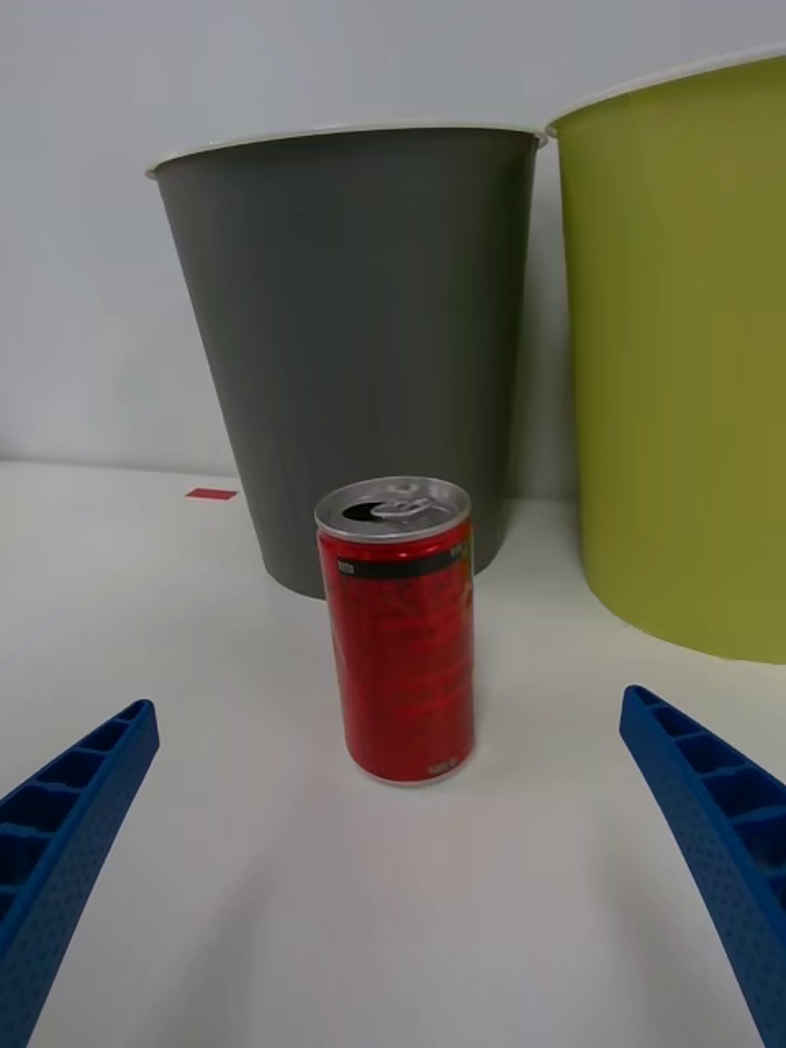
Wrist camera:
<question>Can you tell how far the small red can is from the camera?</question>
<answer>20.9 centimetres.</answer>
<question>Can you tell how far the light green bin at column 680, row 361 is from the camera?</question>
<answer>25.0 centimetres.</answer>
<question>Can you tell how far the gray bin at column 354, row 344 is from the camera?</question>
<answer>29.2 centimetres.</answer>
<question>Does the small red can measure wider than 6 centimetres across?</question>
<answer>Nope.</answer>
